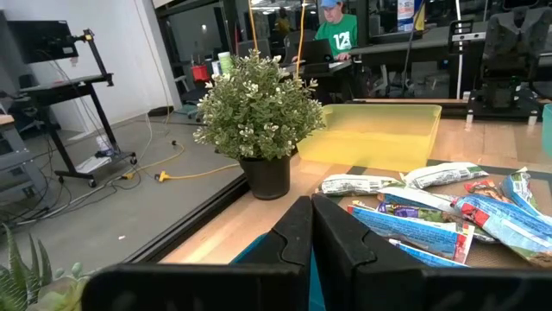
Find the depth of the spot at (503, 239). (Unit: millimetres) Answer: Around 269 millimetres
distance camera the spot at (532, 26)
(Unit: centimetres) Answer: Around 44.4 centimetres
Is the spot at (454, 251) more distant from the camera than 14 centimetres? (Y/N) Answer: Y
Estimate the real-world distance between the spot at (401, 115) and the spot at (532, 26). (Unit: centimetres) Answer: Around 24.4 centimetres
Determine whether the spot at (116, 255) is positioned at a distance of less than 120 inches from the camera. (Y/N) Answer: Y
